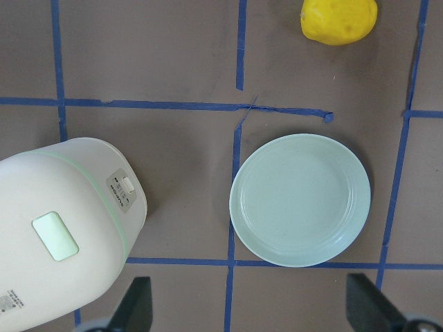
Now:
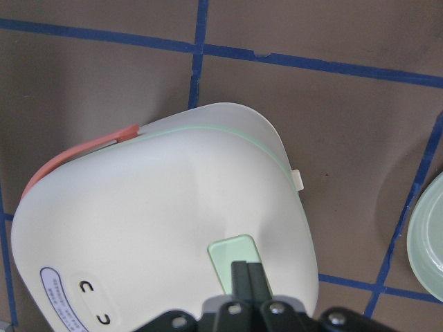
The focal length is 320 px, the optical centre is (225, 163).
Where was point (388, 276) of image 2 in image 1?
[235, 251]
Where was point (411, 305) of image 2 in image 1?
[258, 272]
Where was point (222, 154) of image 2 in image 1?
[35, 165]
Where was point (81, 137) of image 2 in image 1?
out of view
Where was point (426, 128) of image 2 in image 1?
[228, 138]
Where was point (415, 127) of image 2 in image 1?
[222, 139]
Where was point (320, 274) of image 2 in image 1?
[183, 258]
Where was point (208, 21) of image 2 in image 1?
[64, 82]
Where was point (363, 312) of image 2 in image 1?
[225, 285]
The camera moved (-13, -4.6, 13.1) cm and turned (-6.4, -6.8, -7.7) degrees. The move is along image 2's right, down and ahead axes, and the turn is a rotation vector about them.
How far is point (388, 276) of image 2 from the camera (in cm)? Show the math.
In image 1: (235, 251)
Lens distortion: small
With the camera's turn undone = (235, 251) rotated by (6.4, 6.8, 7.7) degrees = (263, 217)
Disparity in x = 263 - 388 = -125 px
Pixels from centre = 263 - 225 = 38 px
Depth = (focal length × move right - pixels from centre × move ahead) / disparity = (320 × (-13) - 38 × 13.1) / (-125) = (-4160 - 497.8) / (-125) = -4657.8 / (-125) = 37.3 cm
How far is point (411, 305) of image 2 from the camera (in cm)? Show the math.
In image 1: (258, 272)
Lens distortion: small
With the camera's turn undone = (258, 272) rotated by (6.4, 6.8, 7.7) degrees = (283, 241)
Disparity in x = 283 - 411 = -128 px
Pixels from centre = 283 - 225 = 58 px
Depth = (focal length × move right - pixels from centre × move ahead) / disparity = (320 × (-13) - 58 × 13.1) / (-128) = (-4160 - 759.8) / (-128) = -4919.8 / (-128) = 38.4 cm
